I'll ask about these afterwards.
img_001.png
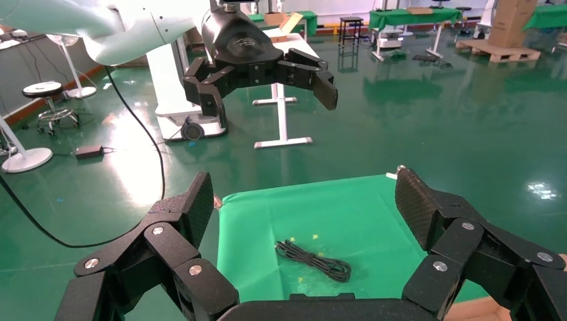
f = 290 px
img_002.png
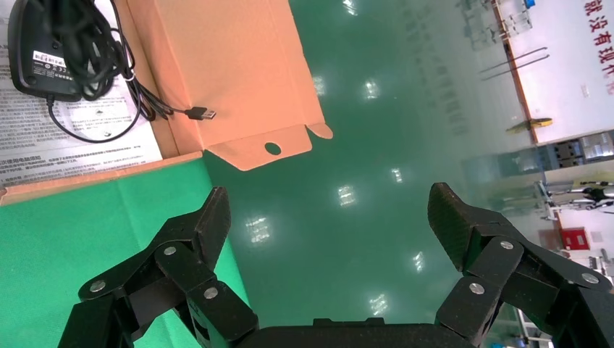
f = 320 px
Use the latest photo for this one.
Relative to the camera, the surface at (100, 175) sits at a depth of 30.2 cm.
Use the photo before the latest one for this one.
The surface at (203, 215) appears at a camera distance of 13.0 cm.
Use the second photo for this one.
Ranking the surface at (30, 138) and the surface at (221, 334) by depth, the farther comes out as the surface at (30, 138).
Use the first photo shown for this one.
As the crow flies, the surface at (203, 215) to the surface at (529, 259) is 11.7 cm.
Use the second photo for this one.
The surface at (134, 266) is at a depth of 9.4 cm.
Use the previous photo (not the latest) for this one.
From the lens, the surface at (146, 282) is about 9.7 cm away.
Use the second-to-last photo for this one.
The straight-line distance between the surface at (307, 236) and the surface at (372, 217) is 18.5 cm.
